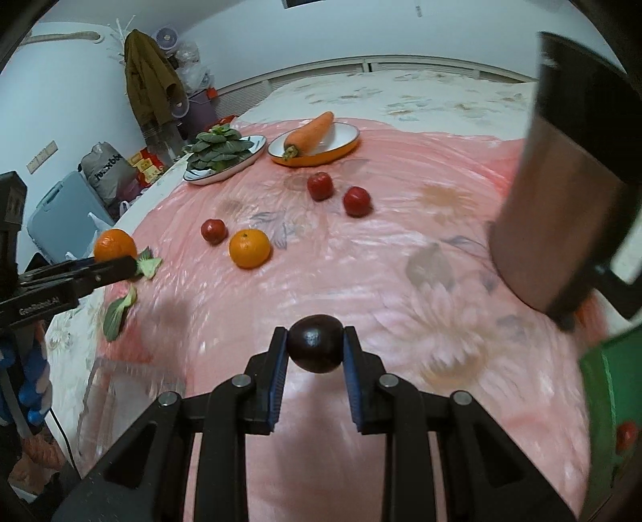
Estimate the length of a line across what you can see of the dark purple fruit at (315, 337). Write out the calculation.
Real size ≈ 2.9 cm
Edges: (314, 373), (316, 314)
Size in the image = √((316 − 314)² + (373 − 314)²) = 59 px
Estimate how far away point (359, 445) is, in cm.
12.6
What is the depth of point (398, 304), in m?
0.190
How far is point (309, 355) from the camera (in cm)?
10.7
